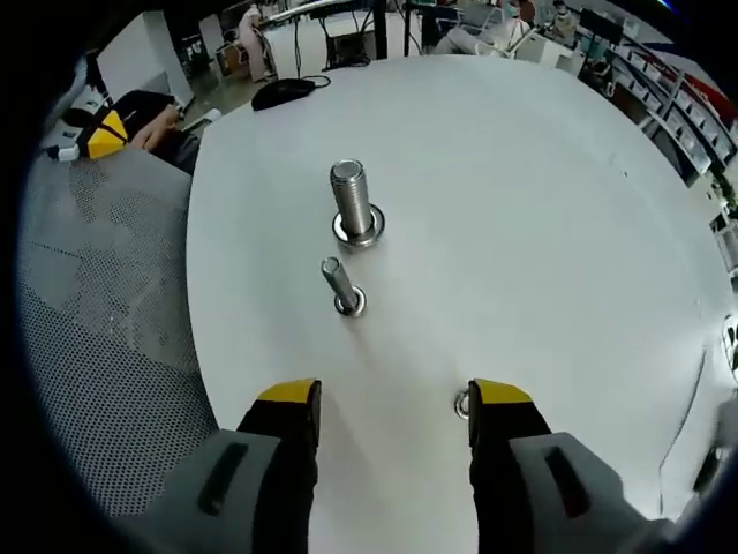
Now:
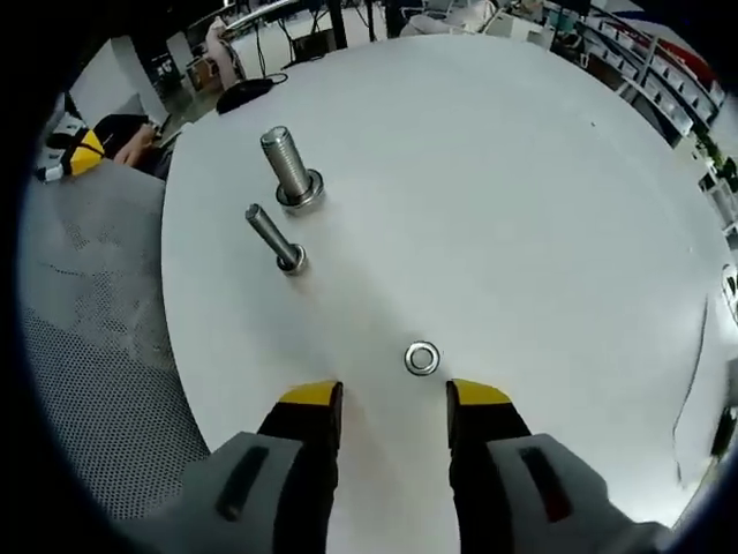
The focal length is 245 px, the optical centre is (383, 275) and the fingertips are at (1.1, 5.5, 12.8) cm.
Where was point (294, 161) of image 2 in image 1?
[362, 200]
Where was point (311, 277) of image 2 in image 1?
[367, 322]
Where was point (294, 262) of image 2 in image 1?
[354, 307]
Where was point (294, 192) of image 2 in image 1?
[354, 230]
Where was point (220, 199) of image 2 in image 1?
[253, 202]
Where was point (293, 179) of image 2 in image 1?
[357, 219]
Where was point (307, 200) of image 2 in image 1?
[367, 241]
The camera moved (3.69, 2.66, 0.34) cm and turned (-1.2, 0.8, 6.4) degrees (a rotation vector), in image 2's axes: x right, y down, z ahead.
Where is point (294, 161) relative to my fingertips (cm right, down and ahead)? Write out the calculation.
In image 1: (362, 200)
Lens distortion: too large to triangulate
Depth ≈ 13.5 cm
Right of the camera ≈ -5.6 cm
Down from the camera ≈ -7.2 cm
From the fingertips = (right, down, depth) - fingertips = (-5.6, -7.2, 13.5) - (1.1, 5.5, 12.8) = (-6.7, -12.7, 0.7) cm
Between the fingers? no
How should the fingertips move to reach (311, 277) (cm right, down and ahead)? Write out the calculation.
In image 1: (367, 322)
Lens distortion: small
Corrected for the turn = (367, 322) rotated by (1.2, -0.8, -6.4) degrees = (369, 318)
Disparity in x = 369 - 311 = 58 px
Pixels from centre = 369 - 383 = -14 px
Depth = (focal length × move right - pixels from centre × move ahead) / disparity = (245 × 3.69 - (-14) × 0.34) / 58 = (904.05 - (-4.76)) / 58 = 908.81 / 58 = 15.7 cm
Right of the camera = (x - centre x) × depth / focal length = (311 - 383) × 15.7 / 245 = -4.6 cm
Down from the camera = (y - centre y) × depth / focal length = (277 - 275) × 15.7 / 245 = 0.1 cm
From the fingertips = (right, down, depth) - fingertips = (-4.6, 0.1, 15.7) - (1.1, 5.5, 12.8) = (-5.7, -5.4, 2.9) cm
Between the fingers? no
